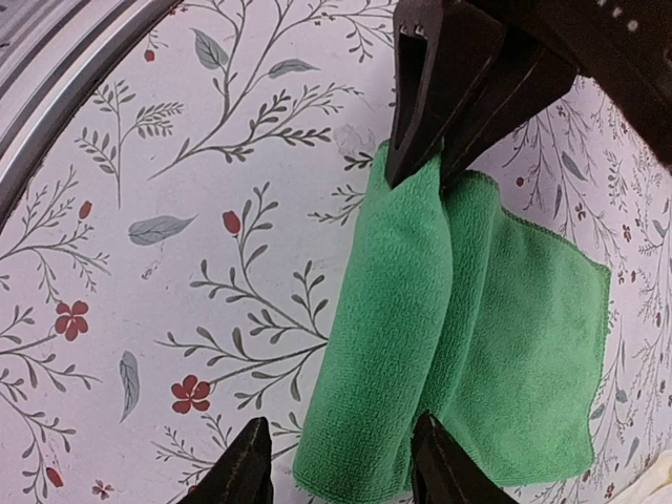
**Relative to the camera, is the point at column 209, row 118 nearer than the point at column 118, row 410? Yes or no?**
No

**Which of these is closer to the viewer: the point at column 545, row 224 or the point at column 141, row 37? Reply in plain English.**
The point at column 141, row 37 is closest.

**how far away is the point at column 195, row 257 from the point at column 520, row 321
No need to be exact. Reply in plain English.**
Around 0.17 metres, point to point.

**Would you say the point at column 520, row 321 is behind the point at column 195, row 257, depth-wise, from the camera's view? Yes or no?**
Yes

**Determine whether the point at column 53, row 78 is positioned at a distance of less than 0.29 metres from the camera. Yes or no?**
Yes

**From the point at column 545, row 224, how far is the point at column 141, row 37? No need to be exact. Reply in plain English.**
Estimated: 0.27 metres.

